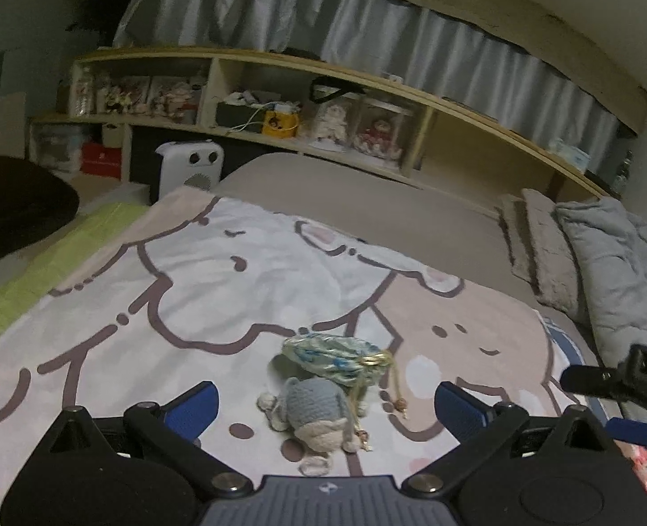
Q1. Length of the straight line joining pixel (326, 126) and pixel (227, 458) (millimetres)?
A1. roughly 1051 millimetres

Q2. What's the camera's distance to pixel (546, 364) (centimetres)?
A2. I'd say 41.1 centimetres.

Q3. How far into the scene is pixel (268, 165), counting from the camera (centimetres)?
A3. The depth is 86.1 centimetres.

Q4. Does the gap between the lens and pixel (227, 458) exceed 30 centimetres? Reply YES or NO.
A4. NO

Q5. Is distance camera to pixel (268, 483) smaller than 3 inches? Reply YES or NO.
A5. YES

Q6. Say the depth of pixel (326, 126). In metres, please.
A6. 1.062 metres from the camera.

